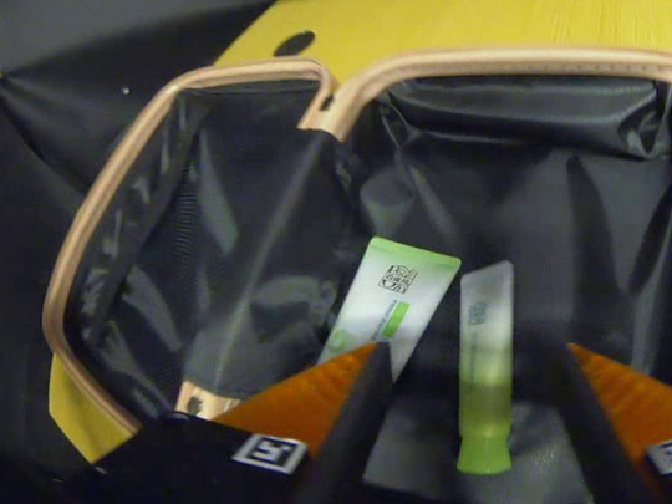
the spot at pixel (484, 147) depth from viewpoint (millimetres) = 235
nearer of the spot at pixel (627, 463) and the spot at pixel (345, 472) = spot at pixel (627, 463)
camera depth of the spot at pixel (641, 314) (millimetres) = 158
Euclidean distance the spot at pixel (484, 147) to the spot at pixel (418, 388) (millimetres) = 173
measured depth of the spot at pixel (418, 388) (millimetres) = 198
